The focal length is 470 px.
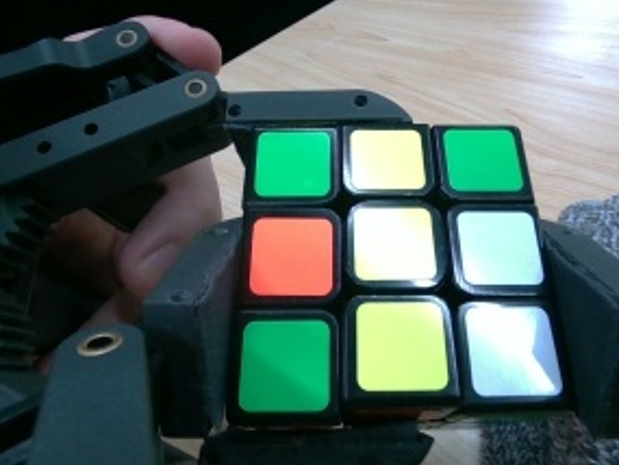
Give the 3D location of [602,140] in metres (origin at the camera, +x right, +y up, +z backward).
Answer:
(0.175, 0.055, -0.267)

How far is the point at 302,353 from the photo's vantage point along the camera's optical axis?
7.4 cm

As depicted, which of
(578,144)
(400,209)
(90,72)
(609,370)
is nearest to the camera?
(609,370)

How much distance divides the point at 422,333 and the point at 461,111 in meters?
0.282

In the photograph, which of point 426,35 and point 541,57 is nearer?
point 541,57

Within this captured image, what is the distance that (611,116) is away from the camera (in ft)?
0.913

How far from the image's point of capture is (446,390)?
0.070 meters

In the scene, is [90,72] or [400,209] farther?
[90,72]

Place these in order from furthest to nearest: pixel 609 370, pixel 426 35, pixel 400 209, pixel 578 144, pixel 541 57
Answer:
pixel 426 35 > pixel 541 57 > pixel 578 144 > pixel 400 209 > pixel 609 370

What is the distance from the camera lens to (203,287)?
0.221 feet

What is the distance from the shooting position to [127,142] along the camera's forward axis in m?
0.103

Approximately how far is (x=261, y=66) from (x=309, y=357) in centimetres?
42.0

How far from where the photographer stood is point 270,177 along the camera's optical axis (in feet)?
0.296

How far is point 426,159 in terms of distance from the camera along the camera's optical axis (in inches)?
3.56

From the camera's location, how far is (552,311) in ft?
0.245

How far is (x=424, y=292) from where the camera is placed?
0.078 m

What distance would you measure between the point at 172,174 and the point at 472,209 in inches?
3.21

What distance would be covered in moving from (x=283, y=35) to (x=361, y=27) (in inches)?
3.37

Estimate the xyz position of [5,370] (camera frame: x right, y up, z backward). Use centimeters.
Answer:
(-5.7, -2.6, -9.3)

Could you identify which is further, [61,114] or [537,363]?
[61,114]

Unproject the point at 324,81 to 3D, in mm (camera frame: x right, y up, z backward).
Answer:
(14, 129, -399)

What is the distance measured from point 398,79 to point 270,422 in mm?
346

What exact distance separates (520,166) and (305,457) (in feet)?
0.212
